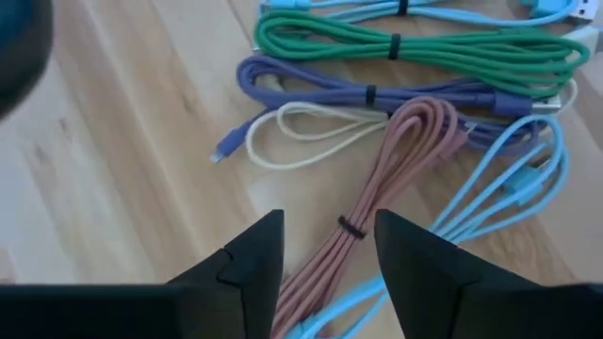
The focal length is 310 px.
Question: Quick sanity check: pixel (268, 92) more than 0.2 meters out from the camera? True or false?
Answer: False

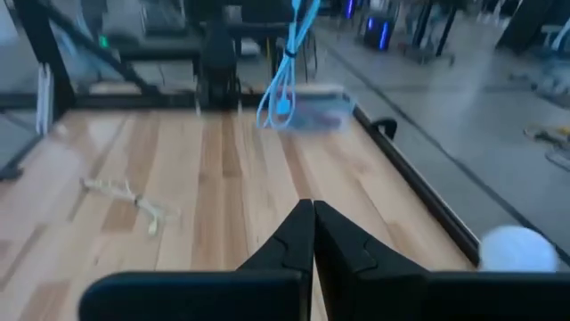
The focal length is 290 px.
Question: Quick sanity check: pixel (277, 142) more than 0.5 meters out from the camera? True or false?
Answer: True

